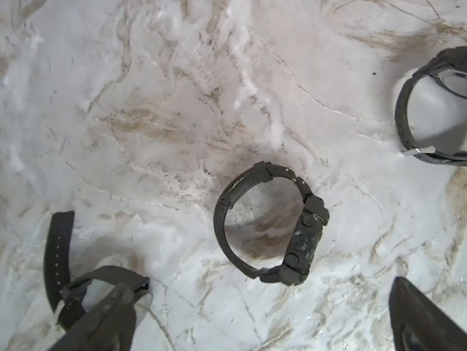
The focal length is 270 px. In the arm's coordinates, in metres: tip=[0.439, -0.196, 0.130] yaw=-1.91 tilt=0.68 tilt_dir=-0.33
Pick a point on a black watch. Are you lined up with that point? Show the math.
Black watch: at (270, 225)
Where the gripper would land if lowered straight down: (255, 245)
Error right in the image ≈ 0.011 m
Error up in the image ≈ 0.013 m
Image right, in the arm's axes = (cos(yaw), sin(yaw)) = (cos(-1.91), sin(-1.91)) = (-0.333, -0.943)
Image up, in the arm's axes = (-sin(yaw), cos(yaw)) = (0.943, -0.333)
Move = error right × image right + error up × image up = 0.011 × (-0.333, -0.943) + 0.013 × (0.943, -0.333) = (0.009, -0.015) m
Goal = tip + move = (0.439, -0.196) + (0.009, -0.015) = (0.448, -0.211) m
Distance to move = √(0.009² + (-0.015)²) = 0.017 m
Lined up (within 0.02 m)? 0.017 < 0.02, so yes
